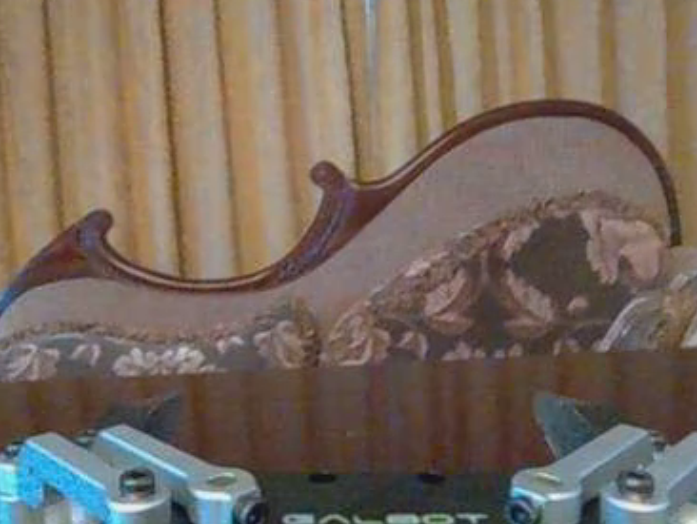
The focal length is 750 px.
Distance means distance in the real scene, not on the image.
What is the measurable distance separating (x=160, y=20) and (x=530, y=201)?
131.9cm

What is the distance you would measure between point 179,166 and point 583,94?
1.253 meters

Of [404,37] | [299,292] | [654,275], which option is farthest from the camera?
[404,37]

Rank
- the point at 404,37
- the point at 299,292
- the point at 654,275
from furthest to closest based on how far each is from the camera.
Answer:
the point at 404,37 → the point at 299,292 → the point at 654,275

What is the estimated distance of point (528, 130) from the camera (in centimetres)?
172.3

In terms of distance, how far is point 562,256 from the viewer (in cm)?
148.2

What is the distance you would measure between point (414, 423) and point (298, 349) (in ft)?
3.668

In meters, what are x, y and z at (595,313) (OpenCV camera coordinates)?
(0.475, 0.098, 1.456)

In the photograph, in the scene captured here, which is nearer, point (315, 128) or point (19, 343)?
point (19, 343)

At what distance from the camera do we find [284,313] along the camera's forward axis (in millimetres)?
1604

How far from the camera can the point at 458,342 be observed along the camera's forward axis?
4.843ft

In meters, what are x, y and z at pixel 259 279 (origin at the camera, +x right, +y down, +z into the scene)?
(-0.213, 0.040, 1.791)

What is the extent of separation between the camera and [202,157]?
89.65 inches

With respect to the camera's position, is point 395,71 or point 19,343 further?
point 395,71

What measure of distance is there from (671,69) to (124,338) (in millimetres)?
1754

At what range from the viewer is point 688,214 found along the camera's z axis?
7.599 feet

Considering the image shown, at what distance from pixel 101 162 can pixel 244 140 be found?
1.477 feet

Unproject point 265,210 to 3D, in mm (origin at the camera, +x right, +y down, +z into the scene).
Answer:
(-257, -160, 2309)

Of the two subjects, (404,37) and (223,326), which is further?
(404,37)

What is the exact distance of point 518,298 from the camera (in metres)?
1.483

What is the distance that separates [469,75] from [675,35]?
622 mm

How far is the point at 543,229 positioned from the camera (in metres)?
1.494

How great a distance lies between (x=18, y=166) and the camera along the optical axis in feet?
7.531
